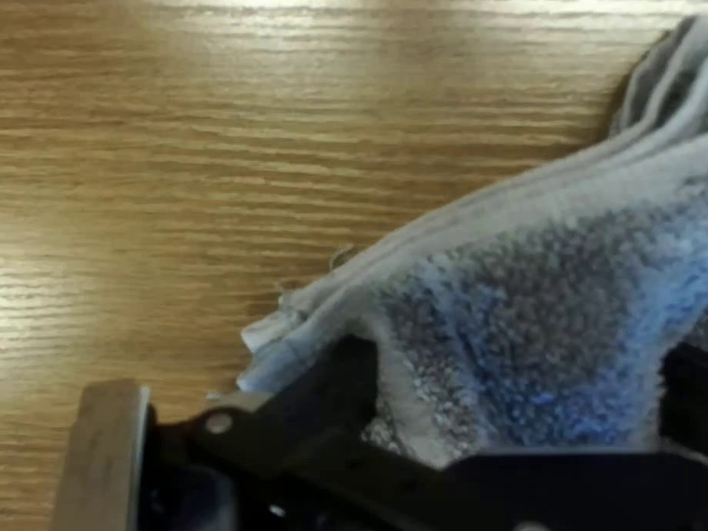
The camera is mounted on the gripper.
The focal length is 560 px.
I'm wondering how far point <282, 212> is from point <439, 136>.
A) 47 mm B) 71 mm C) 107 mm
A
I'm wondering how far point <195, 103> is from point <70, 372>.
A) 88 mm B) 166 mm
A
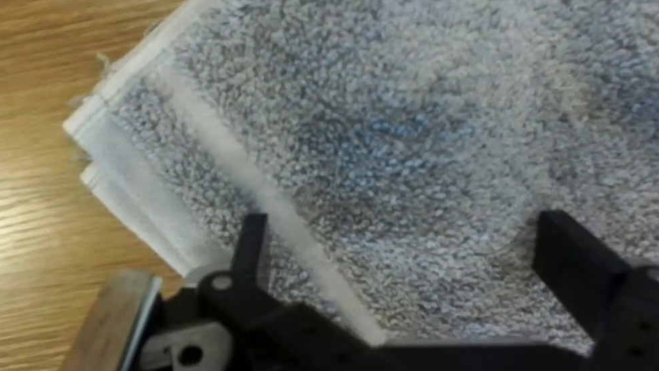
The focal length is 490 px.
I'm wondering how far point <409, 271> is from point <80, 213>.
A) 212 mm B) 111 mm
B
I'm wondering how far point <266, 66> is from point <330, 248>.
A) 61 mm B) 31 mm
A
